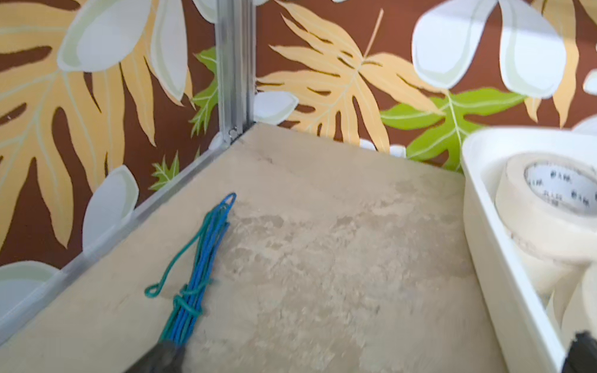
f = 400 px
* **additional distance the point at <337, 0> beyond the point at <48, 334>:** 0.162 m
* **the point at <188, 2> depth estimate:** 0.461 m
* **measured depth of the point at <250, 287>:** 0.344 m
